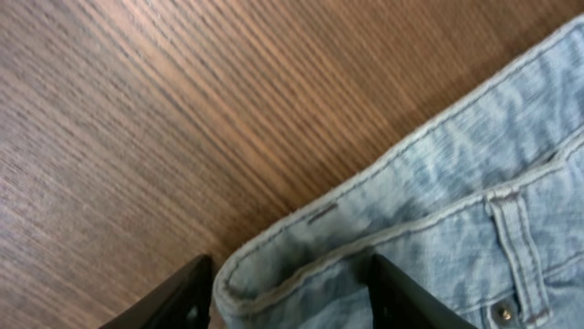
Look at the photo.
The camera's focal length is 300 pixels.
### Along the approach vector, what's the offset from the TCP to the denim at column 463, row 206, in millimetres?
22 mm

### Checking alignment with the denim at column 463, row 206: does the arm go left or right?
right

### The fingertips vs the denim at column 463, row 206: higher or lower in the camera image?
lower

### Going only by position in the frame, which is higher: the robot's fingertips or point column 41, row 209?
point column 41, row 209

